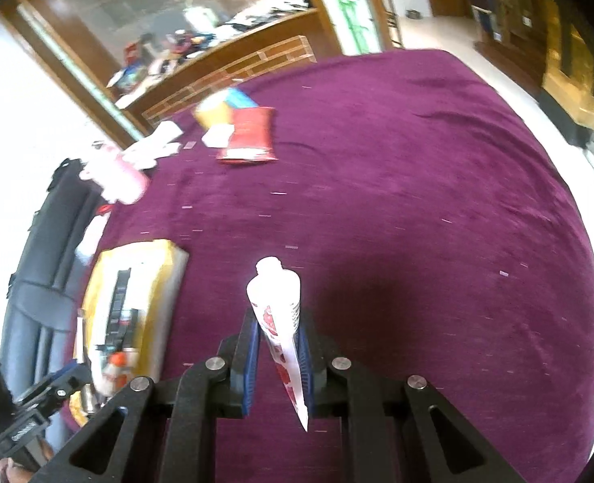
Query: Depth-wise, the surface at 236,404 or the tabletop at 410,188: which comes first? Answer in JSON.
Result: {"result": "surface at 236,404"}
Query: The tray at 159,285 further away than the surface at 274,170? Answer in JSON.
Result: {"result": false}
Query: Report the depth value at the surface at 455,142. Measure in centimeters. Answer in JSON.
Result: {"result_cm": 26.0}
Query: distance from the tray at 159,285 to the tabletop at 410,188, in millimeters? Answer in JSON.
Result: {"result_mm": 306}
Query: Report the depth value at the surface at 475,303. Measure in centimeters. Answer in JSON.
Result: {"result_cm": 17.1}
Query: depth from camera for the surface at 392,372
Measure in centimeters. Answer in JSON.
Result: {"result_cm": 17.2}
